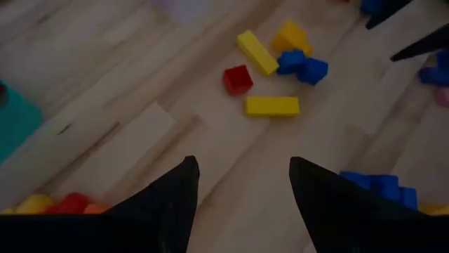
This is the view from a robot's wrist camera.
For an arm entering from the left edge of the camera's view, which of the small red plastic cube @ (237, 81) or the square blue block @ (359, 176) is first in line? Answer in JSON.
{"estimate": "the small red plastic cube"}
If the square blue block @ (359, 176) tows the small red plastic cube @ (237, 81) behind it, which way is the pair heading in the image, left or right? Answer in JSON.
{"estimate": "right"}
